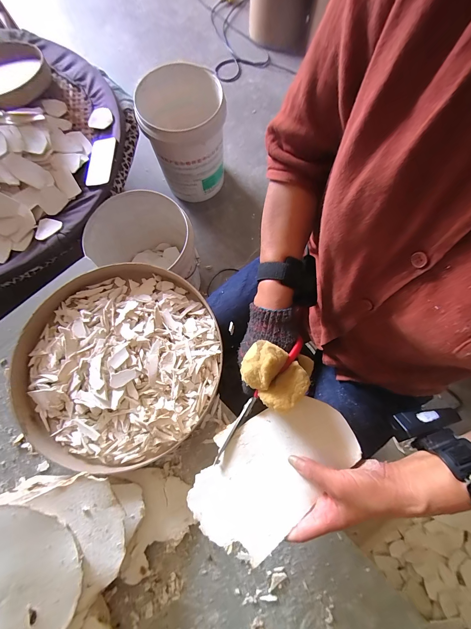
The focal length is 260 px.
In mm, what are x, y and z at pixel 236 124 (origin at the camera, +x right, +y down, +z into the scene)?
(3, -809, 1094)

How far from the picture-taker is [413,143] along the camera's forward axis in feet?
0.54

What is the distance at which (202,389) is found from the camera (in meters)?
0.38

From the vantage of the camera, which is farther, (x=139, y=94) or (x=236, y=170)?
(x=236, y=170)

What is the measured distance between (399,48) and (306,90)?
0.10 metres

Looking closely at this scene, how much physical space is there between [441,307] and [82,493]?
0.43m

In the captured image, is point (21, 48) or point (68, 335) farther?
point (21, 48)

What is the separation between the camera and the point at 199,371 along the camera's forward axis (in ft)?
1.25

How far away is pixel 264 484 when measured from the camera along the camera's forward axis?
1.003 feet

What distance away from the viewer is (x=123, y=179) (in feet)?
2.51

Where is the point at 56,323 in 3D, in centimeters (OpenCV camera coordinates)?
(-29.5, 1.4, 42.3)

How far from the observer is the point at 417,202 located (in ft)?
0.60

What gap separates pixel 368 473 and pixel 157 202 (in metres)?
0.77

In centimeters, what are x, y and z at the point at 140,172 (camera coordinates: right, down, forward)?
(-37.1, -55.7, 100.4)

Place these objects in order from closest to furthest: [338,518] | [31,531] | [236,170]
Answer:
[338,518] → [31,531] → [236,170]

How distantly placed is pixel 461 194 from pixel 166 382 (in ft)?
1.23

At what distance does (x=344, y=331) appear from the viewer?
33.7 cm

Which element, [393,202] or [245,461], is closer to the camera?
[393,202]

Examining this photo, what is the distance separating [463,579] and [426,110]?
1.05 m

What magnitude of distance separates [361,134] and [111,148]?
2.427ft

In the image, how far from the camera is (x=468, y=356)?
19.9 cm

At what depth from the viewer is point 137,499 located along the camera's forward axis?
341 millimetres

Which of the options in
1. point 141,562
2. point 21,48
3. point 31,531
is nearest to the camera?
point 31,531
